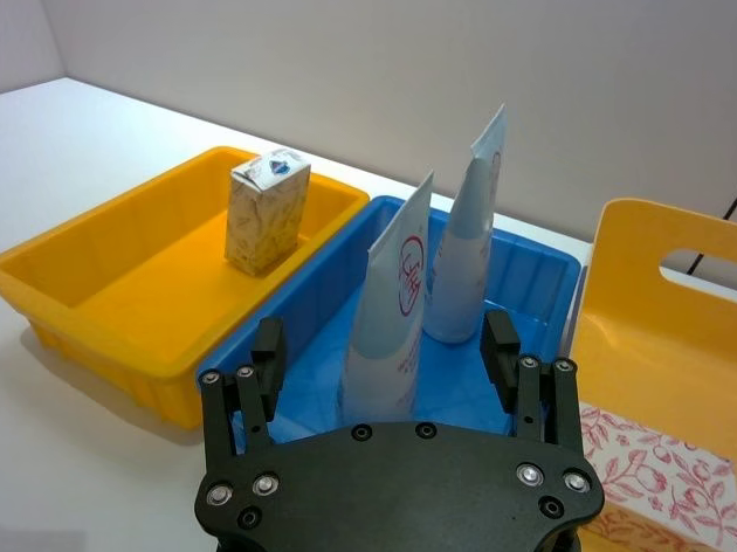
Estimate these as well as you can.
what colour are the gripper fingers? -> Black
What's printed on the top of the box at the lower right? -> It has a red floral pattern of leafy branches on a pale background.
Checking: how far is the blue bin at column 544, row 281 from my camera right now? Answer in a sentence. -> The distance between the camera and the blue bin at column 544, row 281 comes out to 36.9 centimetres.
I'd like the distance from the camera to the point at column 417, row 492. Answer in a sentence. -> The z-distance from the camera to the point at column 417, row 492 is 10.1 centimetres.
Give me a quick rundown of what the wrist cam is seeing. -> A black two-finger gripper is over a blue bin holding two upright pale tubes or pouches. To the left is a yellow-orange bin with a small patterned carton in it, and to the right is an orange-yellow container with a floral-printed box. Everything sits on a white surface against a plain wall.
